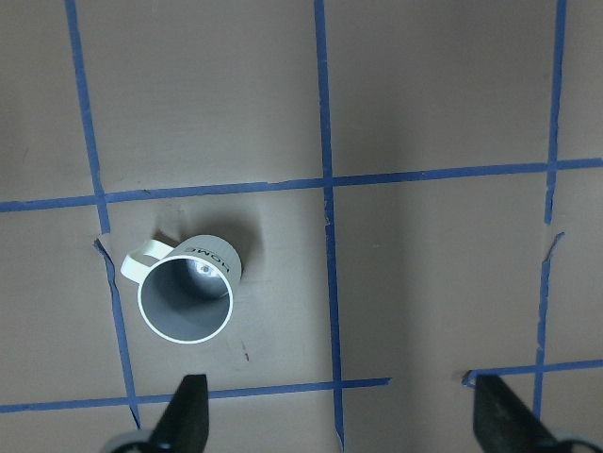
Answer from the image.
1. Measure the gap from the fingertips to the cup near <187, 290>. Say it as you would aloud.
Thirty-five centimetres
